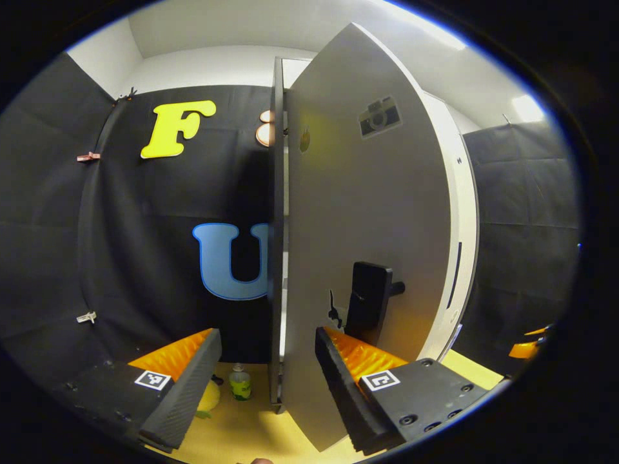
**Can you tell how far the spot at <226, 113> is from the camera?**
0.656 m

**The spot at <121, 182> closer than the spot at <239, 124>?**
yes

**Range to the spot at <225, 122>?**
0.655 m

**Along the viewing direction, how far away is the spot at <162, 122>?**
0.553 m

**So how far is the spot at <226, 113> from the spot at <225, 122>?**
0.057 m

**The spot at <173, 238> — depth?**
0.580 m

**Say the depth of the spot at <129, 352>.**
0.459 m

